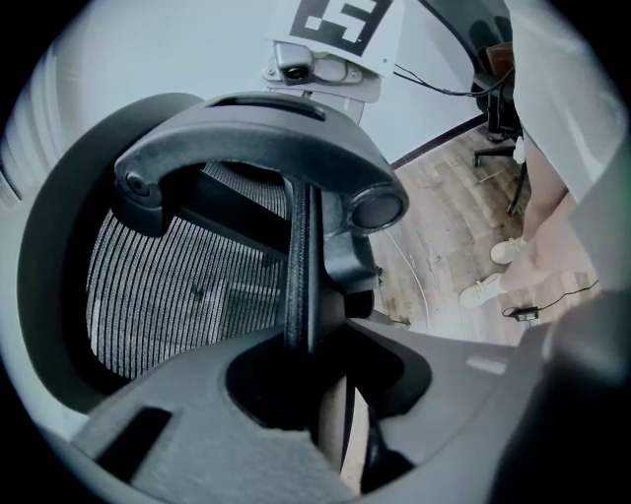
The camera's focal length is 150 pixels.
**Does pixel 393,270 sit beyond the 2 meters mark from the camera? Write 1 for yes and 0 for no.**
0

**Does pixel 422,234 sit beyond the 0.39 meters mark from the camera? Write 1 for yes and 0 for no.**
1

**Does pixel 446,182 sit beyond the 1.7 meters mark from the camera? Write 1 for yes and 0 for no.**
0

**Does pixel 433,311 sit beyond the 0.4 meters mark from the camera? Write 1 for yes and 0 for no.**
1

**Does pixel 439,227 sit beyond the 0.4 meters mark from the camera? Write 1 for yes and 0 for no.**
1

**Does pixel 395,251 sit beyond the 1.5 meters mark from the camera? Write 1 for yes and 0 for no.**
0

